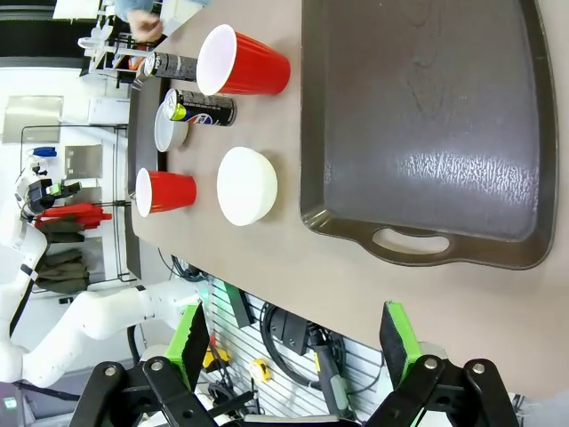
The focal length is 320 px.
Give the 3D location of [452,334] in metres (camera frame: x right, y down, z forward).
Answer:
(0.169, 0.117, 0.289)

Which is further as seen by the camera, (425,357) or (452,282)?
(452,282)

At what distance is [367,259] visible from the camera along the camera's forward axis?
364 millimetres

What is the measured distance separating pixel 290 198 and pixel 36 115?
4.576 metres

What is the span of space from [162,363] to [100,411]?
2.7 cm

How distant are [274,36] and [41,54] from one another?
472.7cm

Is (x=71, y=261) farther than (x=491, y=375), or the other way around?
(x=71, y=261)

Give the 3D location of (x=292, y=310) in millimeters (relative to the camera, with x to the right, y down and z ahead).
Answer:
(6, 133, 465)

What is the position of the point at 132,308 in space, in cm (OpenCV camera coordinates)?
(-45.3, 25.3, 83.7)

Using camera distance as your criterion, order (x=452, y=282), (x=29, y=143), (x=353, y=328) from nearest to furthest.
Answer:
(x=452, y=282)
(x=353, y=328)
(x=29, y=143)

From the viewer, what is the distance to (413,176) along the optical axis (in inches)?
12.19

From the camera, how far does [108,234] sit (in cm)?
386.1

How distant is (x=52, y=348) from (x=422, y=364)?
3.026 feet

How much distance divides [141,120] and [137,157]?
0.367ft

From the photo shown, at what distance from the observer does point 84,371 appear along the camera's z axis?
3.803 metres

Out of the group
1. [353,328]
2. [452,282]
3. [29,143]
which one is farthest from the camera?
[29,143]

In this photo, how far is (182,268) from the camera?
3.220 ft

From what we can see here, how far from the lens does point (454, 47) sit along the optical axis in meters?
0.257

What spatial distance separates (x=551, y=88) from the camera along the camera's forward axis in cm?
19.1

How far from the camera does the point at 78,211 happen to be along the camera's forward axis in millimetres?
3360

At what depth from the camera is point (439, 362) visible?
0.088 metres

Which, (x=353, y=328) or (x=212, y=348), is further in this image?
(x=212, y=348)

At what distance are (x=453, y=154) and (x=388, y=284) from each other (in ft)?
0.517
